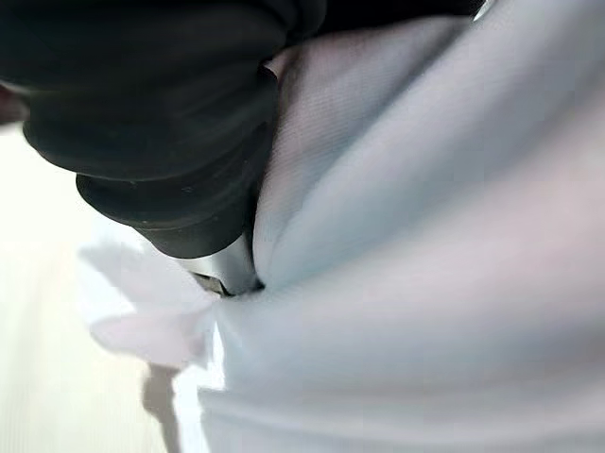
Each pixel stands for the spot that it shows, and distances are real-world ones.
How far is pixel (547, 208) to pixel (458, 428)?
7.1 cm
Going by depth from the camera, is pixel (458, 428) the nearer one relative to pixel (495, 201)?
no
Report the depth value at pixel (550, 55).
6.5 cm
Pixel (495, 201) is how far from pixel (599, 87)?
3.1 cm
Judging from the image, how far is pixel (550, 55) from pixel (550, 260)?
4.8 cm
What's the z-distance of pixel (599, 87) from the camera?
6.4 cm
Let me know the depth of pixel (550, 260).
7.5 cm
